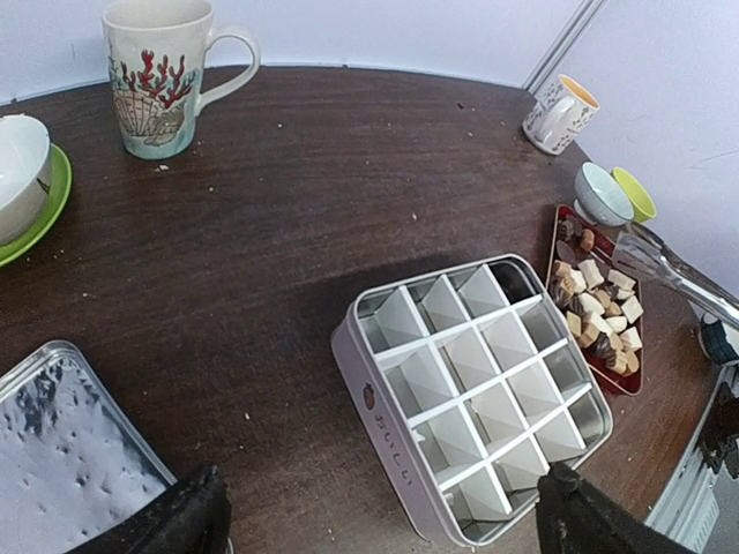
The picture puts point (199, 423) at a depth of nine inches.
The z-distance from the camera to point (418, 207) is sixteen inches.
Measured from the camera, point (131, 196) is eleven inches away.
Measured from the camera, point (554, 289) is fifteen inches away.
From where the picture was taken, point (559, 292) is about fifteen inches away.
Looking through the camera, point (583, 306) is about sixteen inches away.
